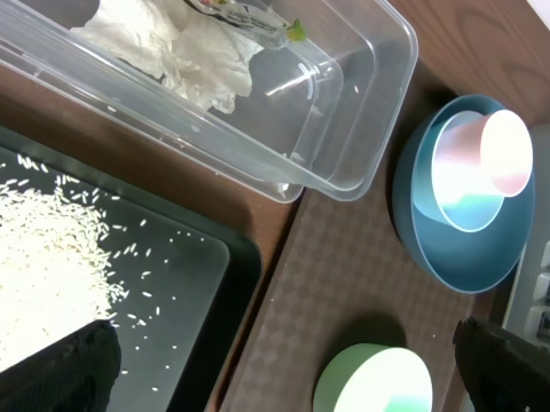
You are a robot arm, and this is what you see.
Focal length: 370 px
The distance between the lens and pixel (386, 41) is 25.6 centimeters.
The distance between the lens and pixel (40, 20) is 15.7 centimeters.
The distance between the lens and pixel (243, 142) is 20.0 centimeters.
The distance between the lens and pixel (274, 213) is 32.0 centimeters.
The distance between the lens and pixel (45, 314) is 24.3 centimeters.
The distance between the lens and pixel (100, 134) is 25.6 centimeters.
The z-distance from the camera to pixel (342, 267) is 35.4 centimeters.
